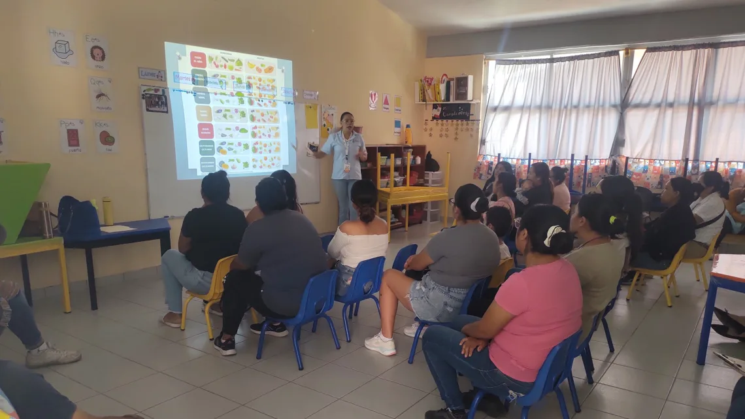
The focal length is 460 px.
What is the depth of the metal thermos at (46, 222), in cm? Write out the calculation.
Opposite edges: (45, 201), (49, 238)
Real size parallel to the image plane ≈ 26.3 cm
Size in the image = √((49 - 45)² + (238 - 201)²) = 37 px
Distance = focal length × real size / size in the image = 460 × 26.3 / 37 = 327.0 cm
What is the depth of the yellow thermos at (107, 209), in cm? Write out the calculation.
Opposite edges: (106, 196), (109, 226)
Real size parallel to the image plane ≈ 24.8 cm
Size in the image = √((109 - 106)² + (226 - 196)²) = 30 px
Distance = focal length × real size / size in the image = 460 × 24.8 / 30 = 380.3 cm
